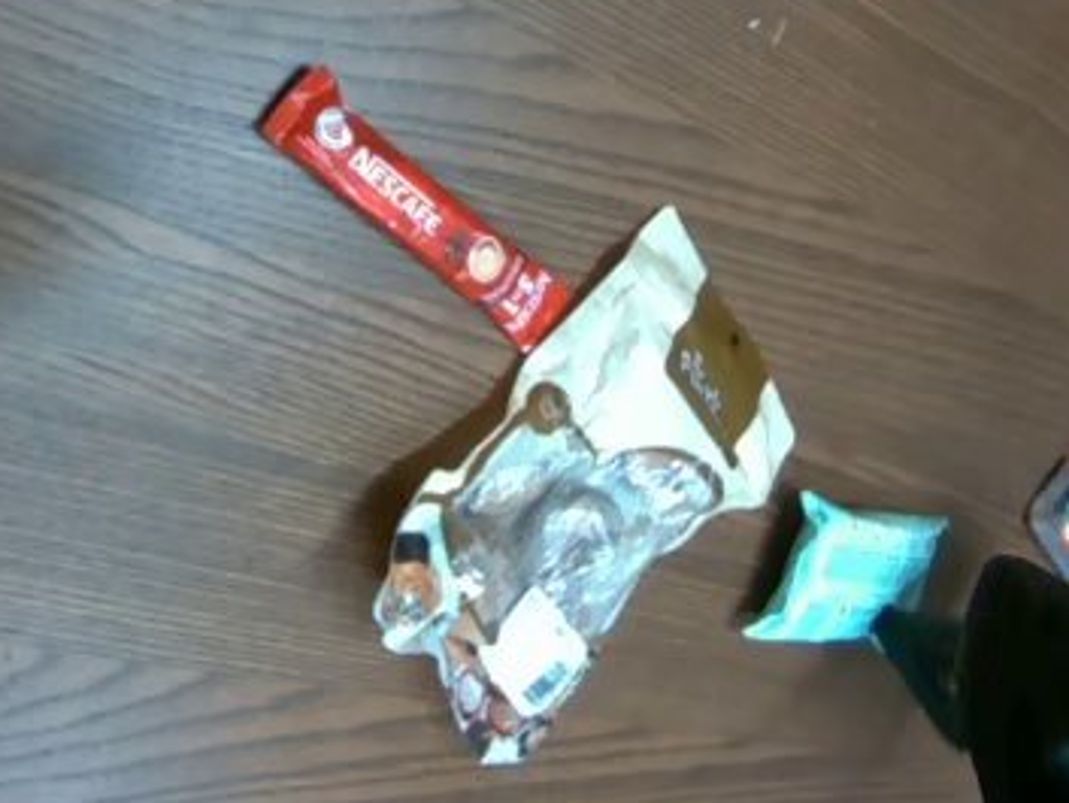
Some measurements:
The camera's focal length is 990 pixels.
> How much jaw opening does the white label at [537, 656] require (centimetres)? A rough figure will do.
4
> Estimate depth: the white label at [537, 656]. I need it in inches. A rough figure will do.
16
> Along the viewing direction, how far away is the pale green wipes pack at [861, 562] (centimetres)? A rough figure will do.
52
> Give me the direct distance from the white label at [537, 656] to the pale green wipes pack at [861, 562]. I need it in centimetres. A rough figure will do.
21
